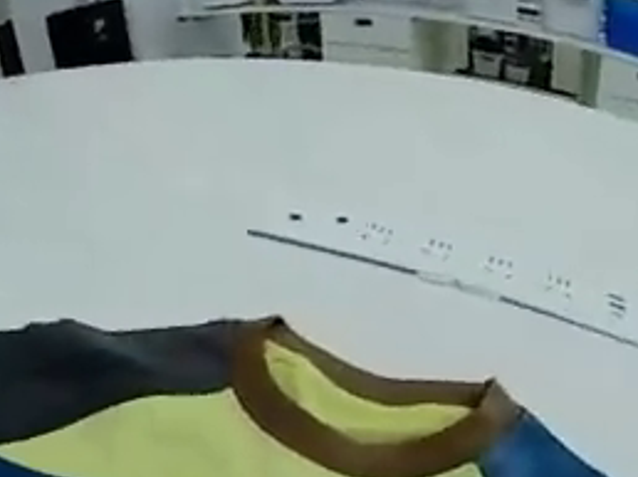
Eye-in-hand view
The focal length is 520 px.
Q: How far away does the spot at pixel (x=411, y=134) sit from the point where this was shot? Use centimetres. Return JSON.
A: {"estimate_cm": 55.3}
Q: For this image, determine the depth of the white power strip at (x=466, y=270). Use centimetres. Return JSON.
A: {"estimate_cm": 32.9}
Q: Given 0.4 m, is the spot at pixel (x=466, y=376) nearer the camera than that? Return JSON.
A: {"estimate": true}
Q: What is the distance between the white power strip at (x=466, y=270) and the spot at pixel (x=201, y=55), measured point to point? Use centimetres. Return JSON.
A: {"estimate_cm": 284.4}
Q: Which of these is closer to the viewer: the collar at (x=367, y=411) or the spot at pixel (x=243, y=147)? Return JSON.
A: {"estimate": "collar at (x=367, y=411)"}
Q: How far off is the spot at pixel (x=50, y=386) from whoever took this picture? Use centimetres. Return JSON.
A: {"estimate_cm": 21.9}
